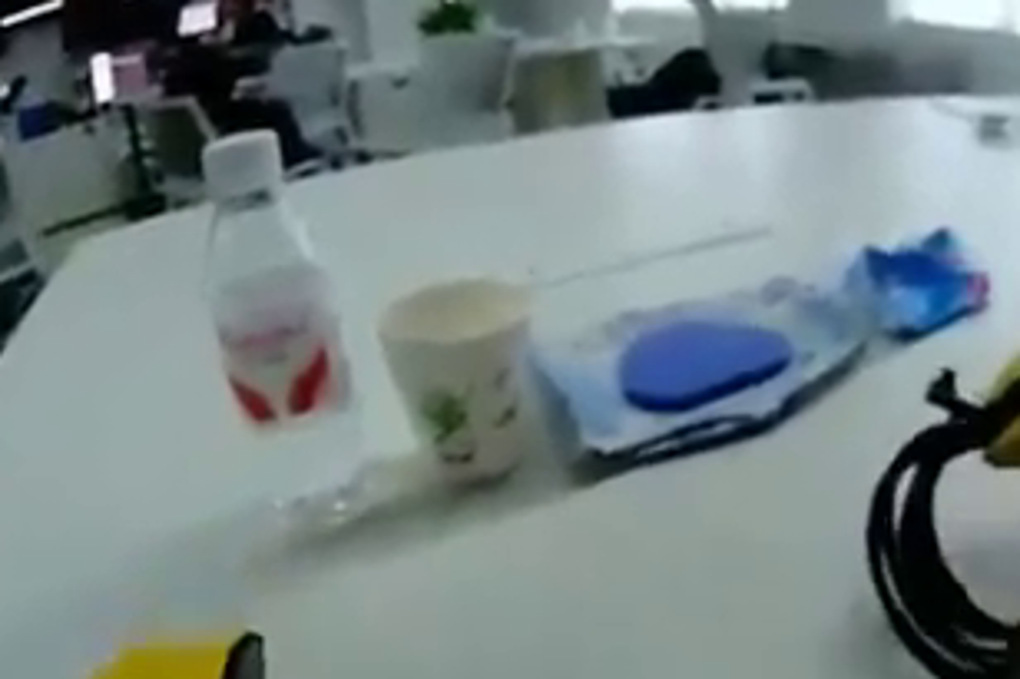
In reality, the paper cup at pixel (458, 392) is 57 mm wide.
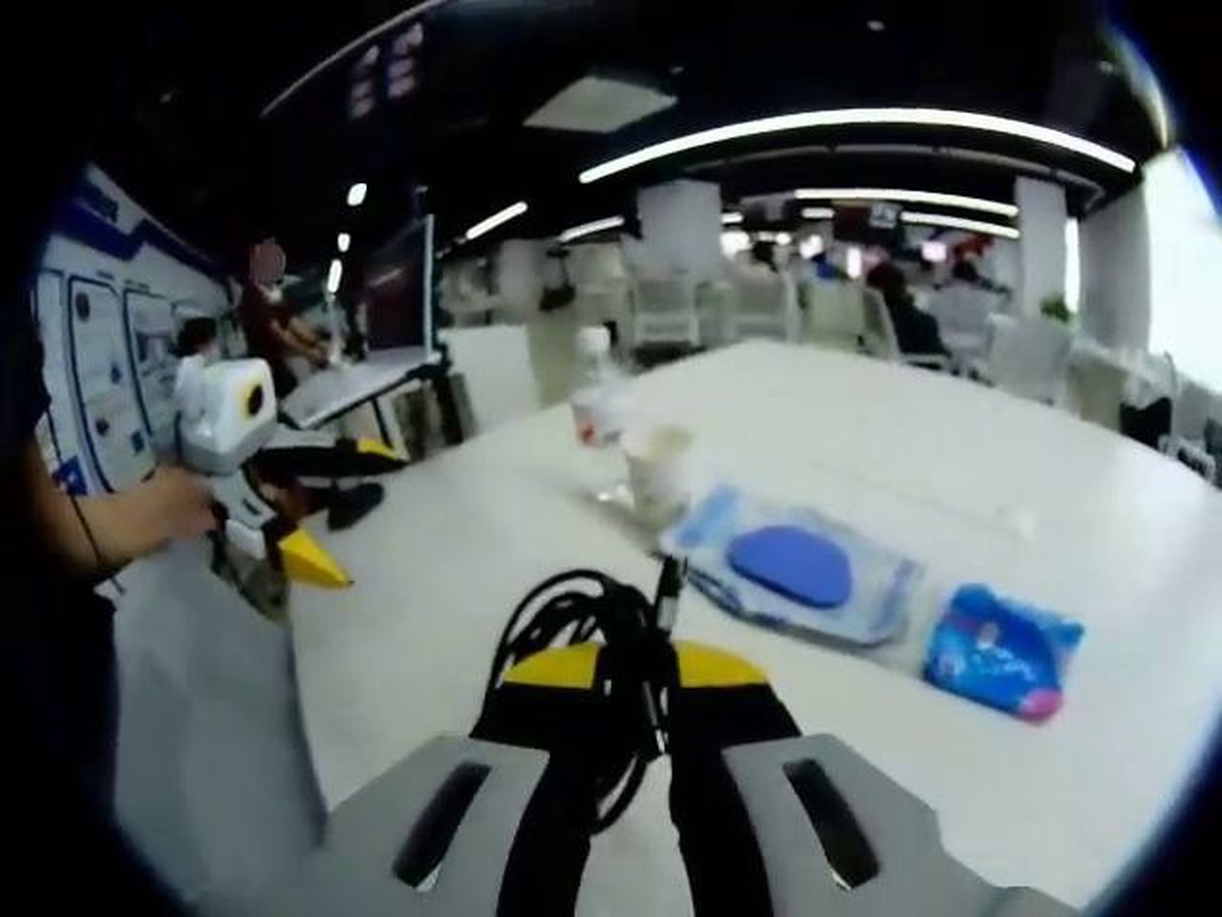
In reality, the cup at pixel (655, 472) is 55 mm wide.
